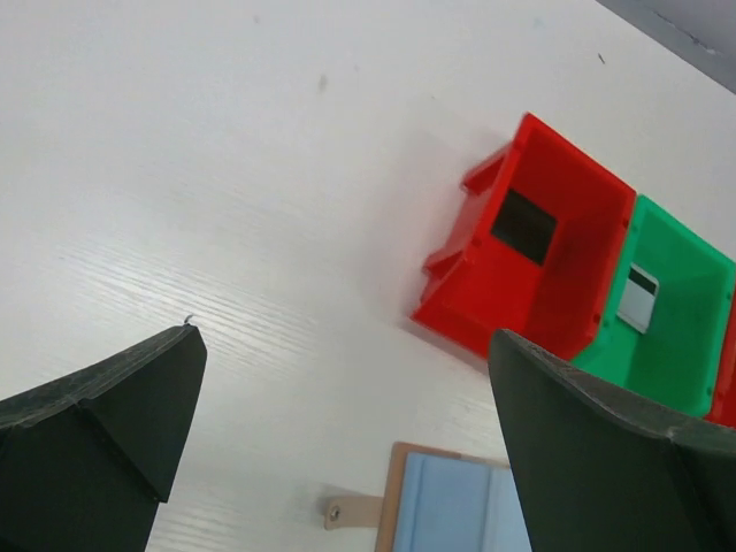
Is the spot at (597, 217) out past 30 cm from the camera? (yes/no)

yes

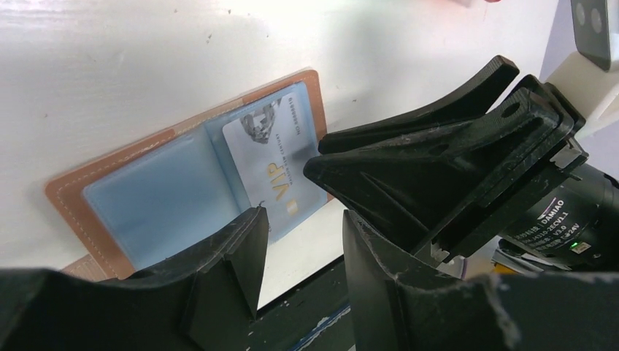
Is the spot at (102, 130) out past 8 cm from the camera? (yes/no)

yes

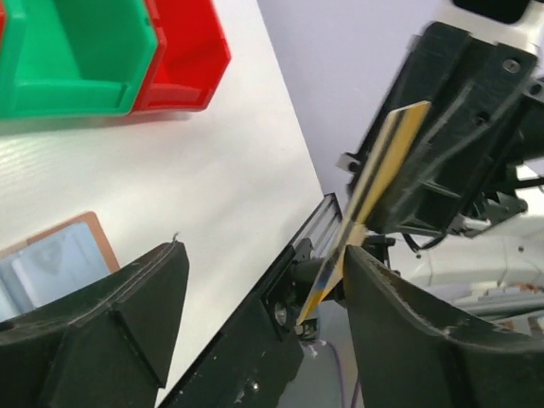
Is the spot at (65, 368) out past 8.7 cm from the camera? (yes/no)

no

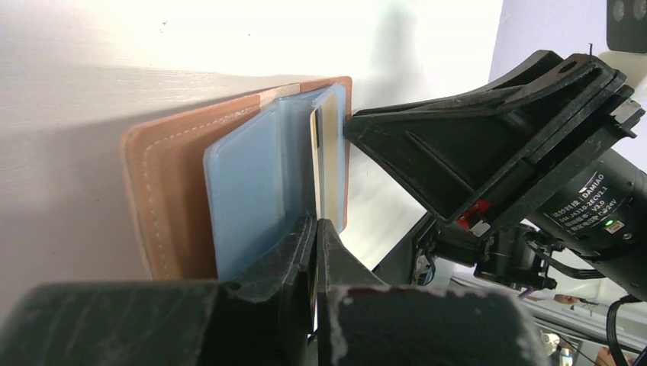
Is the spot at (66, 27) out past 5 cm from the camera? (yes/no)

yes

